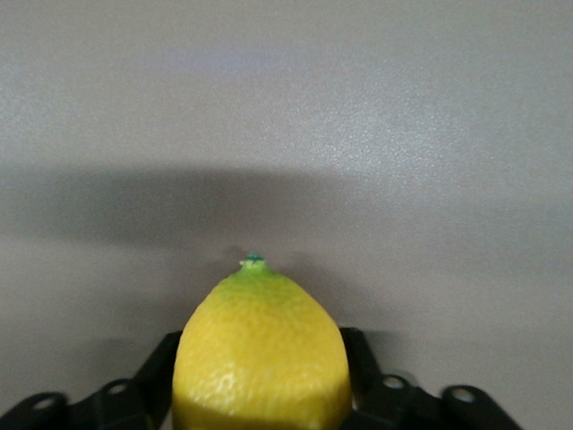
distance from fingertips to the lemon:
0.067 m
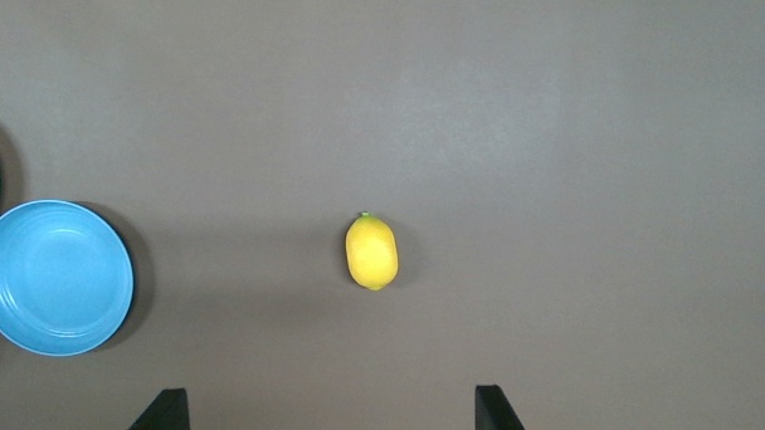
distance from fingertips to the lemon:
0.389 m
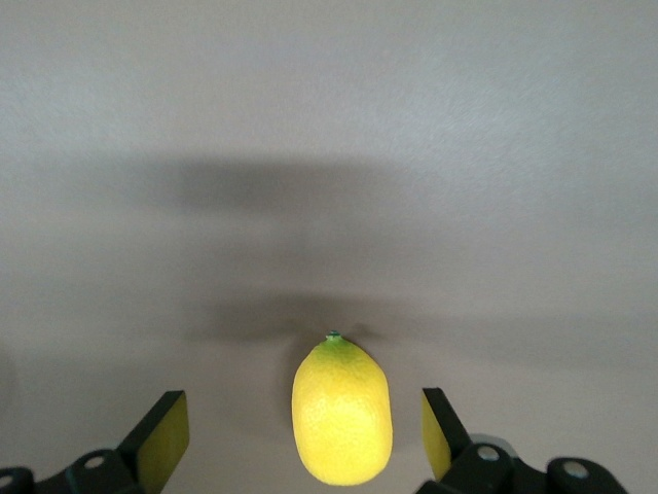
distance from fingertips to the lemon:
0.058 m
